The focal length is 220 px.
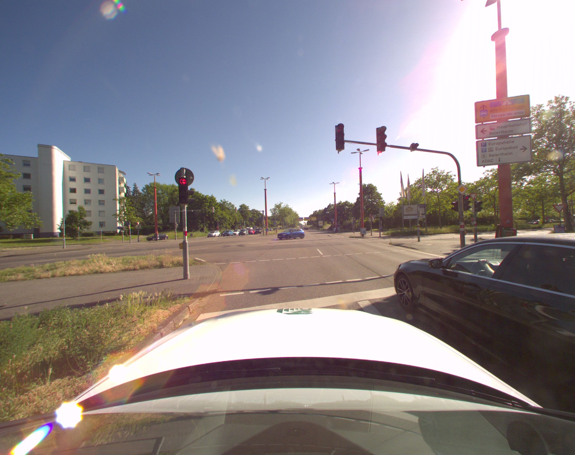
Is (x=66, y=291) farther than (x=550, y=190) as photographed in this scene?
No

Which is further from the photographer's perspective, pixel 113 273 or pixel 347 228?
pixel 347 228

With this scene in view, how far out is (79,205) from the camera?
53279mm

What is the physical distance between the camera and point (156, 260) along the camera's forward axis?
30.9ft

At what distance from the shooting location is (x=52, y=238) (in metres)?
44.7

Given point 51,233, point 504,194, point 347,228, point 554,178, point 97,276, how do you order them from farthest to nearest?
point 347,228, point 51,233, point 504,194, point 554,178, point 97,276

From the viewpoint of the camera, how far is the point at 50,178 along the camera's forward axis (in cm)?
4798

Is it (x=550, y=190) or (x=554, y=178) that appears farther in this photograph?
(x=554, y=178)

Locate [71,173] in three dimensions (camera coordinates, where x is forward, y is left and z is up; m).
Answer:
(52.67, 53.98, 12.76)

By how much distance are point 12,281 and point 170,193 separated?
264ft

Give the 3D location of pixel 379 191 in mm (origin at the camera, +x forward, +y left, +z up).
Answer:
(67823, -27568, 10747)

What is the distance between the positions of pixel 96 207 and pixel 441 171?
7735cm

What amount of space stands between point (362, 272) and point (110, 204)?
70.3 meters

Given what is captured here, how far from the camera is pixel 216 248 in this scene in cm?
1762

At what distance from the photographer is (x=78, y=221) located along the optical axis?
143 feet

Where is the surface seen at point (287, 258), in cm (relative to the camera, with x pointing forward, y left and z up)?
(1122, 23, -163)

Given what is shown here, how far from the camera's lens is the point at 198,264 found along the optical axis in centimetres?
968

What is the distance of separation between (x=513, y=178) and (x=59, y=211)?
276ft

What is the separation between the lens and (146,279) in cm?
695

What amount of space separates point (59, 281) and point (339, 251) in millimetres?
12521

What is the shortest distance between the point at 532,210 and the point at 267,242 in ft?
313

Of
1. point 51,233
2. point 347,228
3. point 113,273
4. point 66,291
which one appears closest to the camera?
point 66,291

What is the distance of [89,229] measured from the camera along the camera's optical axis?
178ft
